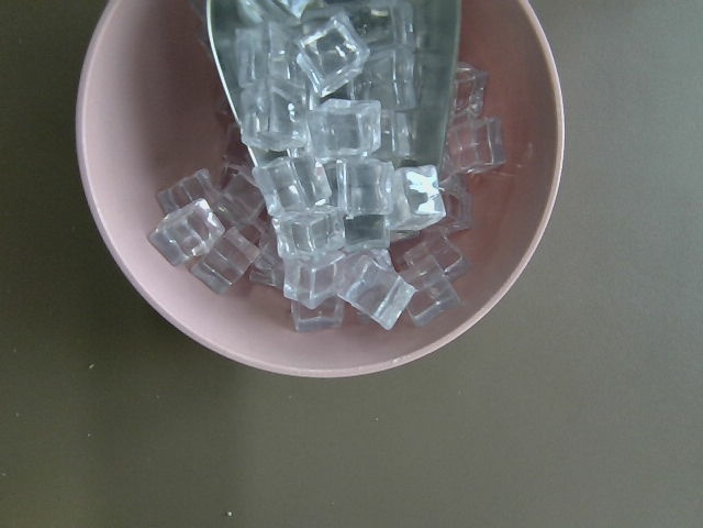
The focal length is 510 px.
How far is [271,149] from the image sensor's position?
0.217m

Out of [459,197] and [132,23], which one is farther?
[459,197]

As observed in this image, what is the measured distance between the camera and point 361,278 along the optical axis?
0.735ft

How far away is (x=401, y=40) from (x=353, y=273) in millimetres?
102

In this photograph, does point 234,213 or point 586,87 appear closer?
point 234,213

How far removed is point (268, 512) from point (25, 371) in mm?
173

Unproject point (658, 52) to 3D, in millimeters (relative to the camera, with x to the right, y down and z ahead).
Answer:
(188, -129, 312)

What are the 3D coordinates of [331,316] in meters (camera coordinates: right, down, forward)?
(-0.011, 0.027, 0.256)

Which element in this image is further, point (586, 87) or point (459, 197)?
point (586, 87)

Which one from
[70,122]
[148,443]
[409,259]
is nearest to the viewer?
[409,259]

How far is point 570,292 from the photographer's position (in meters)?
0.323

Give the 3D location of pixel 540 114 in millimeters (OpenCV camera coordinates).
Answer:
(83, -65, 225)

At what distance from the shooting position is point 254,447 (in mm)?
320

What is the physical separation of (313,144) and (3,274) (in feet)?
0.711

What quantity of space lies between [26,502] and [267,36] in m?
0.313

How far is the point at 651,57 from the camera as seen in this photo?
312 mm

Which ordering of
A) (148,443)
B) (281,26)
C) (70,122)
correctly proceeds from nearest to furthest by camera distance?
1. (281,26)
2. (70,122)
3. (148,443)

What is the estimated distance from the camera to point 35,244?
11.82 inches

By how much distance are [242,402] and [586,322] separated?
0.224 m

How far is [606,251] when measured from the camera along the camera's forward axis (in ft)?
1.056

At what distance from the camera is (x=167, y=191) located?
252 mm

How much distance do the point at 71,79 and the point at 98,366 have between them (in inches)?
6.69

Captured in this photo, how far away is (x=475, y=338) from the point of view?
32.2 cm
